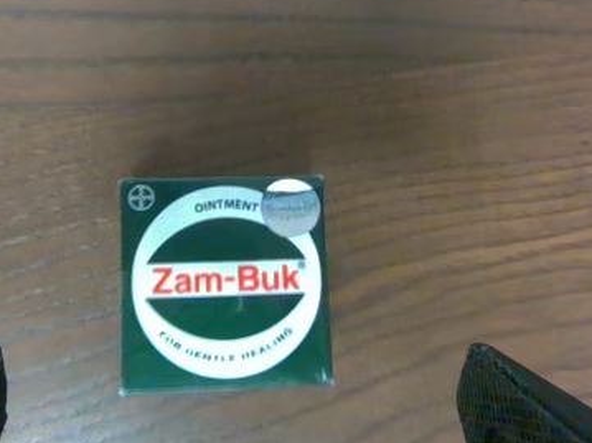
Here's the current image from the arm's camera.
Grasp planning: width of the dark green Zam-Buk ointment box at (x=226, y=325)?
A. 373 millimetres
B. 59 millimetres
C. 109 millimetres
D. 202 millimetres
B
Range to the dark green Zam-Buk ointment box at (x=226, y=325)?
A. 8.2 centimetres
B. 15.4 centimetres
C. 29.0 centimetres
B
